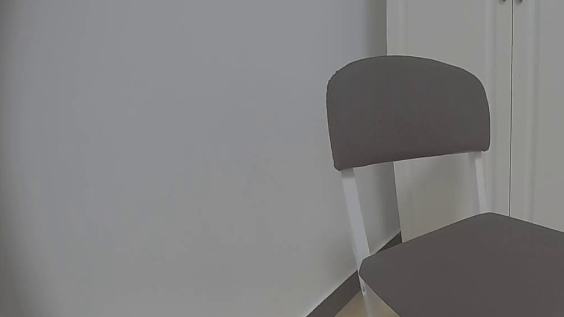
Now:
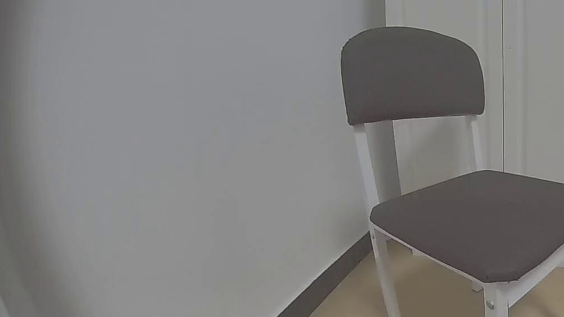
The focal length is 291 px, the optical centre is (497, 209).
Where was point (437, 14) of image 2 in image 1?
[441, 37]
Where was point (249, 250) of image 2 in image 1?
[237, 289]
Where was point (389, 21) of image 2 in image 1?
[390, 44]
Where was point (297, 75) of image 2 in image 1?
[291, 99]
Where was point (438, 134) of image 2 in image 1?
[439, 168]
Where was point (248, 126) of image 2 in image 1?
[235, 157]
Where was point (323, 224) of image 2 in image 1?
[316, 257]
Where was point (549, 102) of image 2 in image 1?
[561, 137]
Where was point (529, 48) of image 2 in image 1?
[541, 77]
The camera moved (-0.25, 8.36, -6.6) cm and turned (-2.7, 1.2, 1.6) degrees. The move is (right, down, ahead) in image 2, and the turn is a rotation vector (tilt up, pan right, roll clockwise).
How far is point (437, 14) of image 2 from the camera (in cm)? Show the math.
In image 1: (441, 37)
Lens distortion: too large to triangulate
Depth ≈ 81.3 cm
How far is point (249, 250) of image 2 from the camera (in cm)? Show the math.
In image 1: (237, 289)
Lens distortion: too large to triangulate
Depth ≈ 63.7 cm
